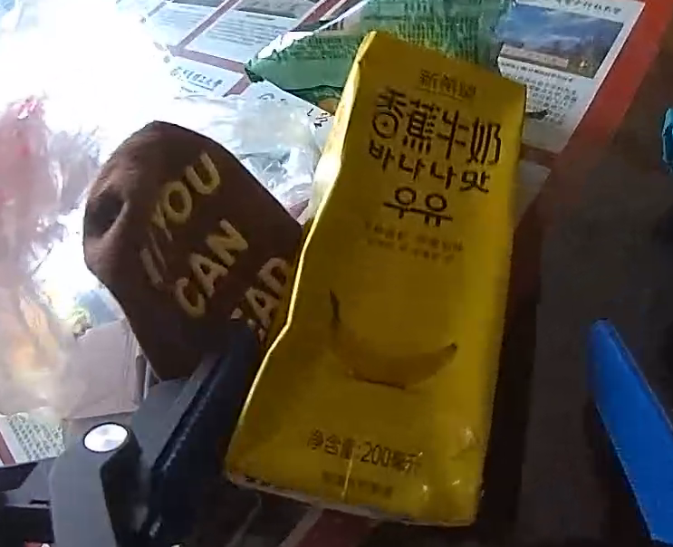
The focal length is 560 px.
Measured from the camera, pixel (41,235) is 15.4 centimetres away.
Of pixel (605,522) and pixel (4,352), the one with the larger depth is pixel (4,352).
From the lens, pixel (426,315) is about 11.5 centimetres away.
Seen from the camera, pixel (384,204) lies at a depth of 12.4 centimetres.
